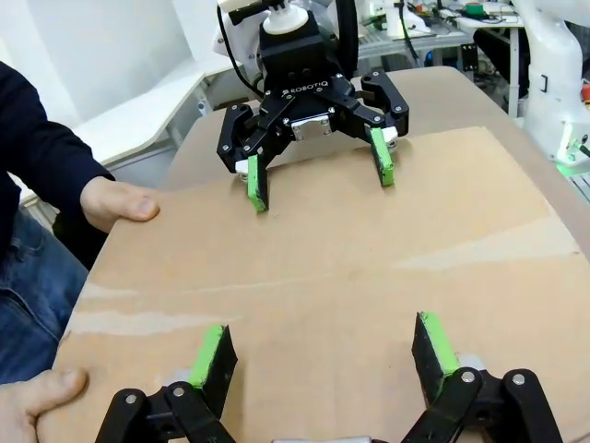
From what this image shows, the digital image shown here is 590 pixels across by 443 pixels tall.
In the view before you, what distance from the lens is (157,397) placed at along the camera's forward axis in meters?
0.098

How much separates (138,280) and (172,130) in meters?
0.802

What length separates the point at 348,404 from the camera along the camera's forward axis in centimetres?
12.4

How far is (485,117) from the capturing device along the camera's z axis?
438mm

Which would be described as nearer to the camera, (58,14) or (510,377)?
(510,377)

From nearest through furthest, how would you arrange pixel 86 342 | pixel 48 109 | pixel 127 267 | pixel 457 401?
pixel 457 401, pixel 86 342, pixel 127 267, pixel 48 109

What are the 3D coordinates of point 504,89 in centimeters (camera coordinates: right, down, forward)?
(163.9, -106.4, 210.2)

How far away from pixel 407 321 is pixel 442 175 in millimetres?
122

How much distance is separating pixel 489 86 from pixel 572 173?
2.247 meters

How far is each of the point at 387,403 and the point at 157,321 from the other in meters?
0.144

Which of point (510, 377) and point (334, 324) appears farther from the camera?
point (334, 324)

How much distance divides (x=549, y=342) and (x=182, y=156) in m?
0.611

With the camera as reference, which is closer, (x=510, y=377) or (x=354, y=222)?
(x=510, y=377)

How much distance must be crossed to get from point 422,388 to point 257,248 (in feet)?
0.450

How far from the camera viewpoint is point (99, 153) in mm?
804

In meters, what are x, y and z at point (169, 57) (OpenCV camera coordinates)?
(-0.937, -1.255, 2.155)

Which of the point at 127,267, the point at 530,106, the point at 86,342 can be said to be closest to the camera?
the point at 86,342

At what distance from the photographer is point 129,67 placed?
1.739m

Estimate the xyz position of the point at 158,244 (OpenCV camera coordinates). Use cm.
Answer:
(-10.9, 1.4, 25.0)

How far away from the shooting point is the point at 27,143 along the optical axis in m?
0.290

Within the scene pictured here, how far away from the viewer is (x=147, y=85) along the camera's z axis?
1914mm

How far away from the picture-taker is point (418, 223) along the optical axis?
19.6 centimetres

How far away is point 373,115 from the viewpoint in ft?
0.773
